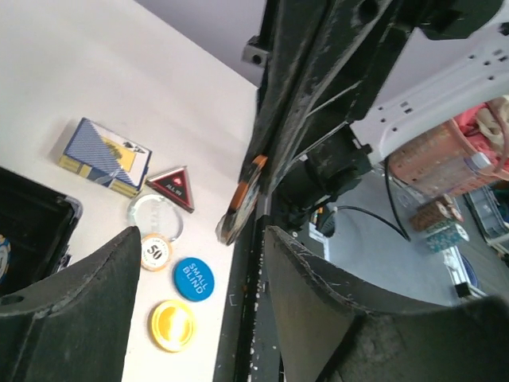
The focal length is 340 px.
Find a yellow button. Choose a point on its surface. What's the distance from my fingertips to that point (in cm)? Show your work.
Where the fingertips would meet: at (202, 233), depth ~ 14.9 cm
Yellow button: at (172, 318), depth ~ 34.4 cm
Forward = object depth - fingertip depth = 34.4 - 14.9 = 19.5 cm
Right of the fingertips ~ -3.2 cm
Down from the fingertips ~ 11.0 cm
Straight-line distance = sqrt(forward**2 + right**2 + down**2) = sqrt(19.5**2 + (-3.2)**2 + 11.0**2) = 22.6 cm
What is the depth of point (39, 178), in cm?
35.1
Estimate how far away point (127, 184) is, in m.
0.381
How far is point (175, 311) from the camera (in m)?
0.349
